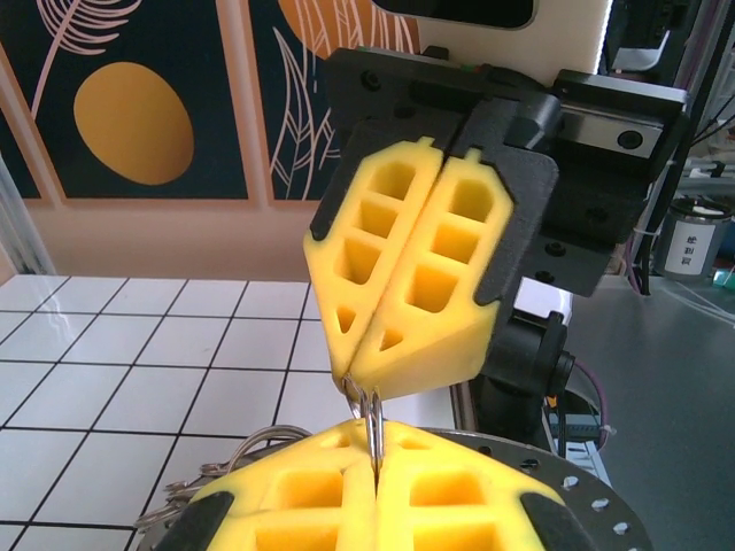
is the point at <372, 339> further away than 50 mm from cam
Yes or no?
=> yes
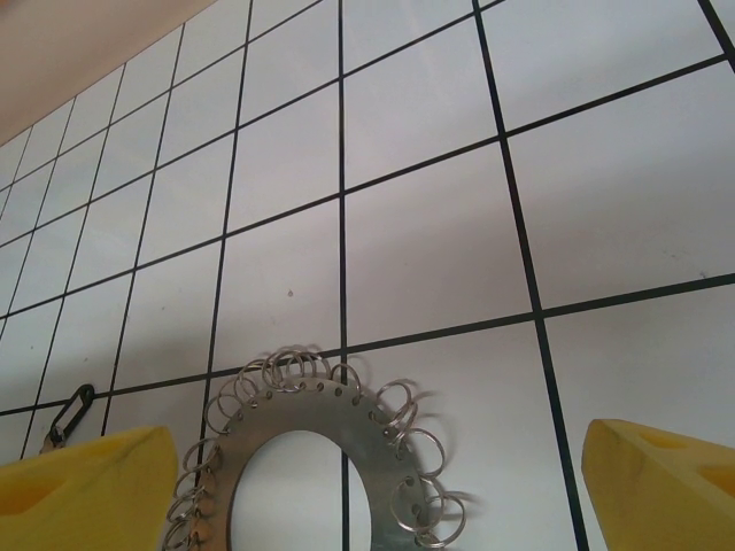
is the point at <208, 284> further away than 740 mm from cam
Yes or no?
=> no
